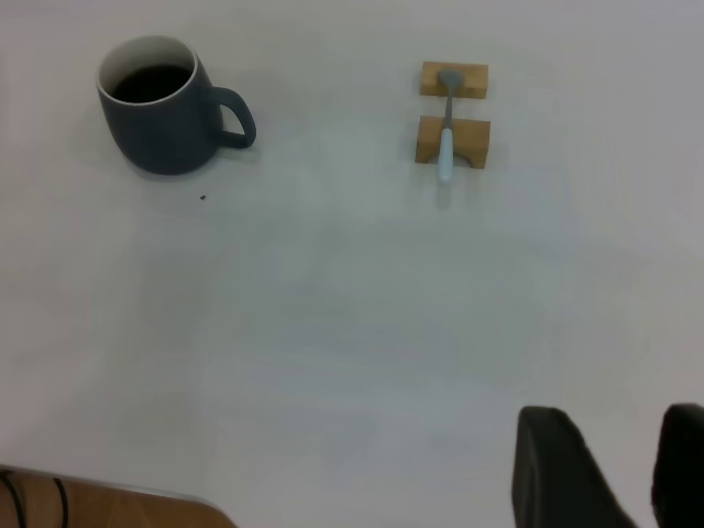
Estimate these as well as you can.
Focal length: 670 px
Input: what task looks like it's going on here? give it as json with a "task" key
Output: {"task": "picking up the spoon, maybe to stir the drink in the mug"}
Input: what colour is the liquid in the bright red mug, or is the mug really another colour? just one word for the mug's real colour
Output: grey
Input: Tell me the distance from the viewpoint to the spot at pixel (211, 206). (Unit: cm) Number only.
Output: 57
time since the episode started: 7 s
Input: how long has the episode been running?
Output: 7 seconds
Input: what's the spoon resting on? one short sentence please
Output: the spoon is resting across two small wooden blocks.
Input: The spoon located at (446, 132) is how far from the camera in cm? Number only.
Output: 55
